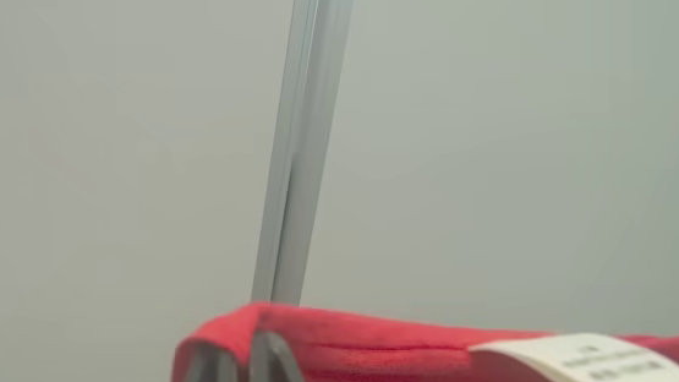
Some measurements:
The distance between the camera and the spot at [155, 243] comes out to 62.8 cm.
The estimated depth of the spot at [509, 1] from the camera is 82.5 cm.
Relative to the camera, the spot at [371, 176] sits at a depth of 77.2 cm.
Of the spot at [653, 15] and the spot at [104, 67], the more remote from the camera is the spot at [653, 15].
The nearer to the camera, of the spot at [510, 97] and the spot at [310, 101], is the spot at [310, 101].
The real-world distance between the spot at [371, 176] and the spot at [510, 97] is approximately 22.9 cm.
